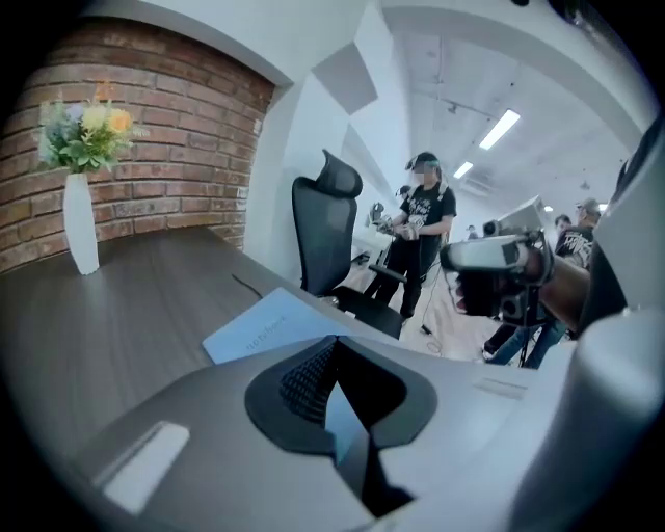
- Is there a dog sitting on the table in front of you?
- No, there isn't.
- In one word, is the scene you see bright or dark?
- Bright
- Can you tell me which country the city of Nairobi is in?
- Kenya
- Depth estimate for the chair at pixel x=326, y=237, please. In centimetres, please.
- roughly 71.5 cm
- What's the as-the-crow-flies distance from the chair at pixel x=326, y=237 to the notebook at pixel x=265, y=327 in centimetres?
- roughly 54.5 cm
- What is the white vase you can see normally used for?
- It is used for holding and displaying flowers.
